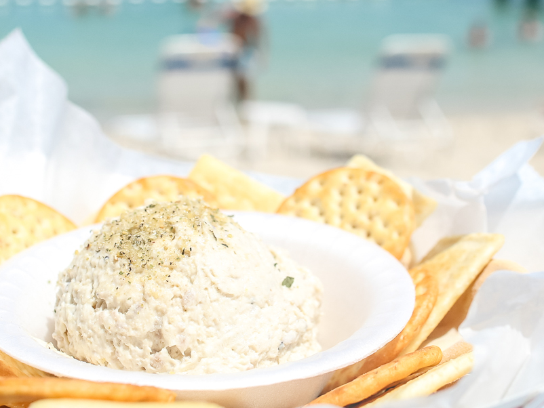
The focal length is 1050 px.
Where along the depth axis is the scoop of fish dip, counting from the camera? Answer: 292 mm
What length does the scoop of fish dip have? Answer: 73 mm
